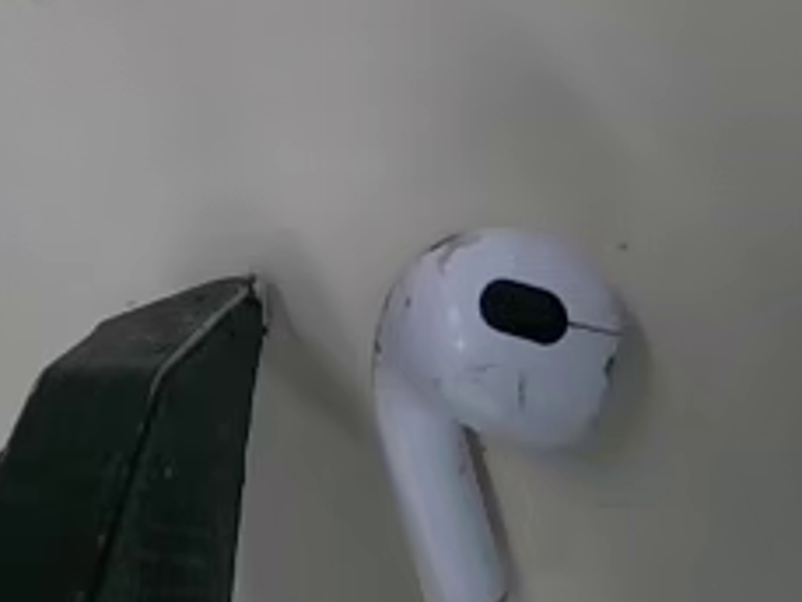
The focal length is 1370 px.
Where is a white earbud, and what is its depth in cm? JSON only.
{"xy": [499, 330], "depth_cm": 9.9}
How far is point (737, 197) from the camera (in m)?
0.10
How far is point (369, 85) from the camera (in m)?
0.10
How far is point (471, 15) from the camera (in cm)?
10.1
